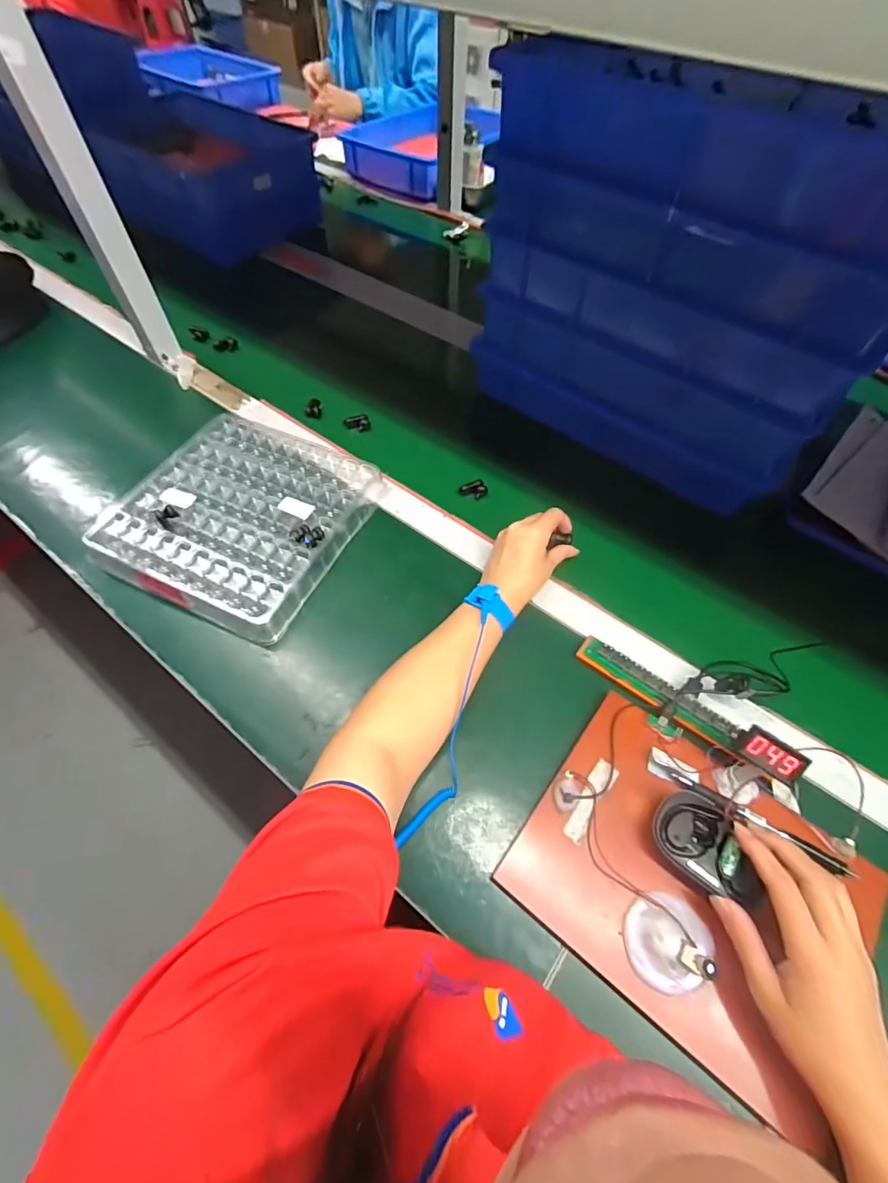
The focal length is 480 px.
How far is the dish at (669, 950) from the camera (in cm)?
36.0
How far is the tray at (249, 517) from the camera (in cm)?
58.7
